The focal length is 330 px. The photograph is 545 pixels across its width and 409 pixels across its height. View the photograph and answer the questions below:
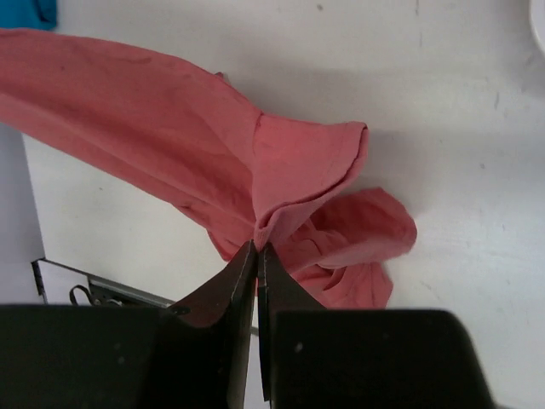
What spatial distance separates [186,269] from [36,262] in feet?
1.701

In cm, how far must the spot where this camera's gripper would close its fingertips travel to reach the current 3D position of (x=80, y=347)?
11.8

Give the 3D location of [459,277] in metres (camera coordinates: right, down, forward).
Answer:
(0.229, 0.083, 0.406)

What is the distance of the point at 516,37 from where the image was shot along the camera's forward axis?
327mm

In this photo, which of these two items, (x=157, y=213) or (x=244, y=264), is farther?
(x=157, y=213)

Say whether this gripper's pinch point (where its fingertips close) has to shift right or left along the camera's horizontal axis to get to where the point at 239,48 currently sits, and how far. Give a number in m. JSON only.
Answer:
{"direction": "left", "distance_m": 0.040}

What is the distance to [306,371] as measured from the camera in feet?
0.101

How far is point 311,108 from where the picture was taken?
437 mm

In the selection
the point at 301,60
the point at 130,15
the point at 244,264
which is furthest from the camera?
the point at 130,15

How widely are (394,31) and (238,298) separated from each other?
0.393m

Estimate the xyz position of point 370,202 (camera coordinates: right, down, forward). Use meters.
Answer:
(0.121, -0.009, 0.414)

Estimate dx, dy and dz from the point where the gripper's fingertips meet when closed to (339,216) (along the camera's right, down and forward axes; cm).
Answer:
(9.1, -0.8, 27.3)

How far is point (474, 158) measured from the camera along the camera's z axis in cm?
36.8

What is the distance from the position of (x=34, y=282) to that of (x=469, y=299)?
993mm

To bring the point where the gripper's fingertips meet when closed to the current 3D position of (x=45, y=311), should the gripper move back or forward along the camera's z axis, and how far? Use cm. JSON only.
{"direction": "back", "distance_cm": 11.5}

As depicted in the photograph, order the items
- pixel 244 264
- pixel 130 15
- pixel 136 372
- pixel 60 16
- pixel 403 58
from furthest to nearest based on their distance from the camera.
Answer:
pixel 60 16, pixel 130 15, pixel 403 58, pixel 244 264, pixel 136 372

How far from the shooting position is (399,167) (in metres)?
0.406

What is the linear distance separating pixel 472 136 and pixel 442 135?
0.098 feet

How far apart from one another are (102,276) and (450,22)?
30.52 inches

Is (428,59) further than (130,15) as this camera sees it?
No

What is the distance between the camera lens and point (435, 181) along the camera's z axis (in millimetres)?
392

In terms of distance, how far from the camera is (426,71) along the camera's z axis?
1.211ft

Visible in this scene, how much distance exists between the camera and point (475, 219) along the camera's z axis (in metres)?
0.383

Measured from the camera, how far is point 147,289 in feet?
2.238

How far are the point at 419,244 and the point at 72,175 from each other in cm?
68.2

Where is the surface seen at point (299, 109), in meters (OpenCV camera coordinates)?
(0.035, -0.134, 0.445)

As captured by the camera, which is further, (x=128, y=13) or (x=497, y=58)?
(x=128, y=13)
